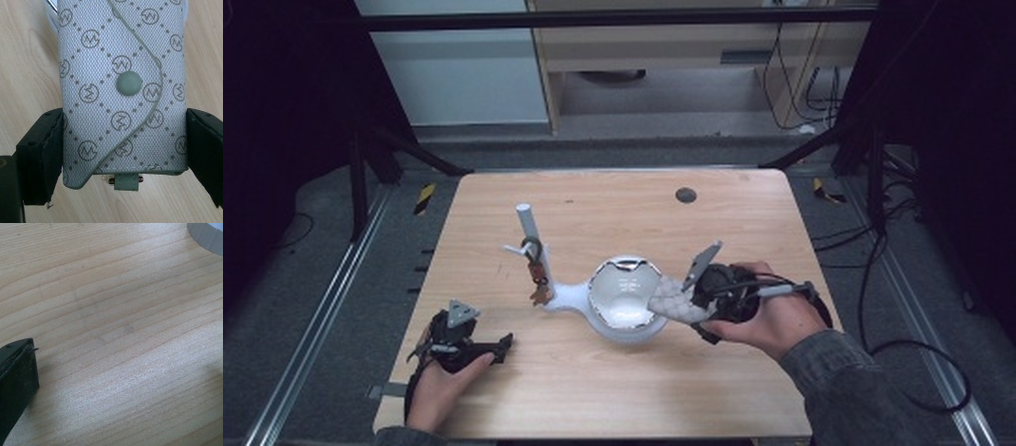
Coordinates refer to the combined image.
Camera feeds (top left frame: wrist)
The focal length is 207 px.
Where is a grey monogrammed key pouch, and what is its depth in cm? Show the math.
Location: (122, 85)
Opposite edges: (62, 92), (184, 91)
Size in pixels = √((184 - 62)² + (92 - 91)²) = 122 px
Real size ≈ 5.1 cm
Distance = focal length · real size / size in pixels = 207 · 5.1 / 122 = 8.7 cm
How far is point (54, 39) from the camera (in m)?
0.231
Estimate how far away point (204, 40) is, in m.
0.267
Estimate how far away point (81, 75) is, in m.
0.083
